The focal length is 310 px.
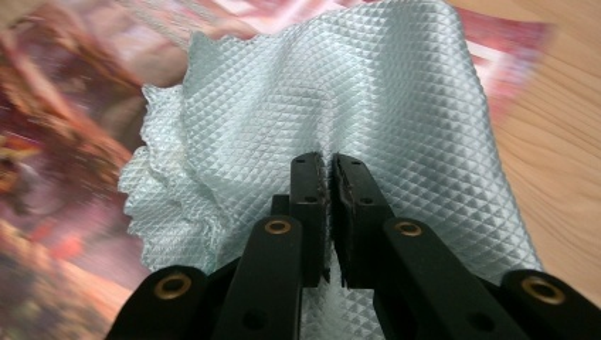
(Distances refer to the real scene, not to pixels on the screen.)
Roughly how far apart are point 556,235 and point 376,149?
0.091 metres

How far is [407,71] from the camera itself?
102 millimetres

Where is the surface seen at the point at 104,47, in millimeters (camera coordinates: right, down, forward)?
(-82, -52, 128)

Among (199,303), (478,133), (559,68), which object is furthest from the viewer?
(559,68)

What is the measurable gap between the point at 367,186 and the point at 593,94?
14.4 centimetres

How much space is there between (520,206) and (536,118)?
44 mm

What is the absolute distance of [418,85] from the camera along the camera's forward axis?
9.9 centimetres

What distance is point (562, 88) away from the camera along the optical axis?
146 mm

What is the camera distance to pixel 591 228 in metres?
0.129

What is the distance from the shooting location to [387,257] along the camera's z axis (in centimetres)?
6.5

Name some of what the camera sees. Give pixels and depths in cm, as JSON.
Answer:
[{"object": "cloth", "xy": [340, 106], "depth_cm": 10.6}]

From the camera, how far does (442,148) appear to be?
92mm

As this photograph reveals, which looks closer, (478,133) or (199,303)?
(199,303)

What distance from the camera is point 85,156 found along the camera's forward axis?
0.115m

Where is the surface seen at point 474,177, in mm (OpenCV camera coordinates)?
(50, 2, 87)

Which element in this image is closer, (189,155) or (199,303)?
(199,303)

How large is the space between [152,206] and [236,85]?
0.162ft

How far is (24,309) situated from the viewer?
101mm
